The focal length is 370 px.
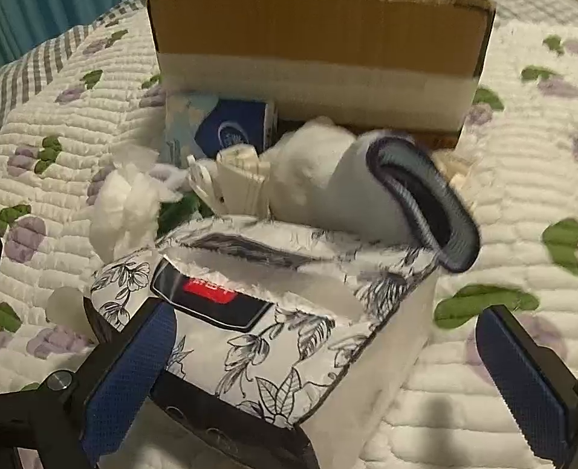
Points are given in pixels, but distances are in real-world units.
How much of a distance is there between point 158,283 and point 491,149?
229 millimetres

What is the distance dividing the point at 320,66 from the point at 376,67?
3.4cm

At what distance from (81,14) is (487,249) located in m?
2.327

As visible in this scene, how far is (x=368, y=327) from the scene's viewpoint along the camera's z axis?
0.327 feet

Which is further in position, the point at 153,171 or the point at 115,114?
the point at 115,114

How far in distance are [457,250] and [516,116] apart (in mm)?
196

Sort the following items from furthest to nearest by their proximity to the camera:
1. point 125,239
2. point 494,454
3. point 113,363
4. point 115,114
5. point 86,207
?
1. point 115,114
2. point 86,207
3. point 125,239
4. point 494,454
5. point 113,363

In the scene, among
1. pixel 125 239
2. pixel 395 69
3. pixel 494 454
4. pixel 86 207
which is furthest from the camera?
pixel 86 207

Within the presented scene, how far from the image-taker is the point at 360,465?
0.352ft

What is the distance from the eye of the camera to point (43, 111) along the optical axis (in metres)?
0.339

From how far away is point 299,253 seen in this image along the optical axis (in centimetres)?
12.6

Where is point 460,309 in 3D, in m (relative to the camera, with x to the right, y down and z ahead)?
(0.079, 0.037, 0.160)

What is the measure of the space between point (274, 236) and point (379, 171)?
47 millimetres

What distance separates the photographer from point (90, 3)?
1.613 meters

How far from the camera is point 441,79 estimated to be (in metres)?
0.199

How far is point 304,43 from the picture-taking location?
19.4 cm

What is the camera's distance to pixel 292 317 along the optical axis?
0.336 ft

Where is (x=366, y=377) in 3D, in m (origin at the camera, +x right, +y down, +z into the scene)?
(0.021, 0.041, 0.099)

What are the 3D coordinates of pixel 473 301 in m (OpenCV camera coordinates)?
(0.087, 0.034, 0.160)

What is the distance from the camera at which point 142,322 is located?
3.61 inches

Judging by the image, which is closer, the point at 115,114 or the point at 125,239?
the point at 125,239

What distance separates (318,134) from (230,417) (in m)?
0.148

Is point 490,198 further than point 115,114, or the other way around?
point 115,114
